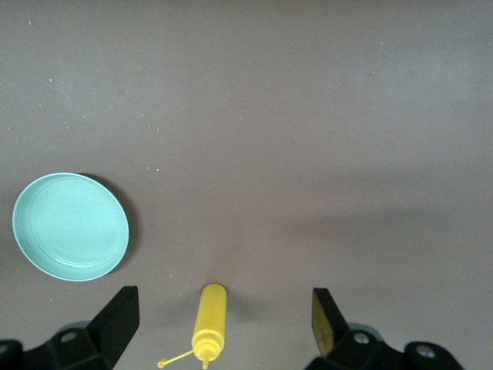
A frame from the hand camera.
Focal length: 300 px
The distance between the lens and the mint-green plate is 53.4 cm.
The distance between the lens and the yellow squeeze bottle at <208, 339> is 41.2 cm.
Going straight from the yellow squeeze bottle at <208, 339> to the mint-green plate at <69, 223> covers 32.8 cm.
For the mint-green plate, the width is 20.0 cm.
